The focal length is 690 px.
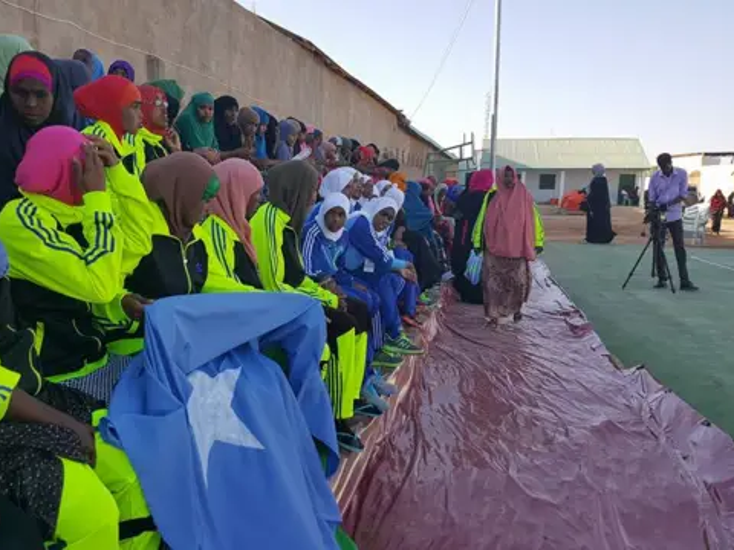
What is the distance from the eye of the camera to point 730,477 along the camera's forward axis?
3.35 meters

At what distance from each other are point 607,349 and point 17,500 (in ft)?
17.5

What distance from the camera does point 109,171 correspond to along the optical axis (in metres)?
2.52

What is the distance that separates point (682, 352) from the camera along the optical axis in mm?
5836

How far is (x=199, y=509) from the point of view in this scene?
189 cm

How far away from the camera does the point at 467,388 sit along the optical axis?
15.4 ft

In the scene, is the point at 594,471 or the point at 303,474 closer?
the point at 303,474

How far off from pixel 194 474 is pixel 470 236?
672 cm

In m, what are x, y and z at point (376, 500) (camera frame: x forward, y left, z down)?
(2.98, -0.04, 0.97)

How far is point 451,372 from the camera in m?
5.12

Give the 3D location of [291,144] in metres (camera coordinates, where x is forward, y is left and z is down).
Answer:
(7.02, 0.77, -1.33)

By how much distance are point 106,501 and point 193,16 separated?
21.2ft

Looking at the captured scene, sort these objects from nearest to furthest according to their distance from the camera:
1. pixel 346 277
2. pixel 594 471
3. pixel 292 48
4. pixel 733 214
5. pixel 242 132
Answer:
pixel 594 471 → pixel 346 277 → pixel 242 132 → pixel 292 48 → pixel 733 214

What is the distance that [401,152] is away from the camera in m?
22.7

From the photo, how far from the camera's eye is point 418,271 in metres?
7.29

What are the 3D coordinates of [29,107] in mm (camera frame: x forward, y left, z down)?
(2675, 1341, -667)

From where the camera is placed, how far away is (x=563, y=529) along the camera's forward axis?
282 cm

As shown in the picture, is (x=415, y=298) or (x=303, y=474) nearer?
(x=303, y=474)

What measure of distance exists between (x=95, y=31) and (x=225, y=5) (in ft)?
9.74

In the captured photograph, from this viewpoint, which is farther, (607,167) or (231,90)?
(607,167)

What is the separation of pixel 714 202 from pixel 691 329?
18928 mm

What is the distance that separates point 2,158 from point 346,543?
1.92 meters

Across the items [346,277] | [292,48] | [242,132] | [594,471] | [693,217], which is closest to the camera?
[594,471]
